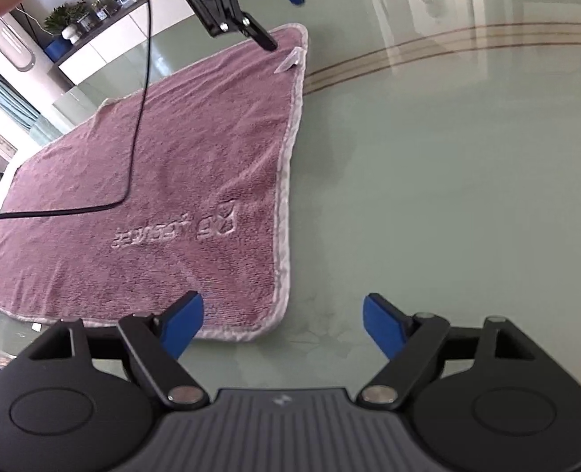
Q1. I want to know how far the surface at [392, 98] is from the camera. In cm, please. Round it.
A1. 24

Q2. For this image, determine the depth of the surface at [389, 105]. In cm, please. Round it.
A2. 24

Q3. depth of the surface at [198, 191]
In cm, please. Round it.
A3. 25

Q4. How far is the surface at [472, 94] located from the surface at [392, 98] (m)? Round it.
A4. 0.07

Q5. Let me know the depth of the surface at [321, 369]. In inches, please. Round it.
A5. 7

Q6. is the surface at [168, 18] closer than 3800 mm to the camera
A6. Yes

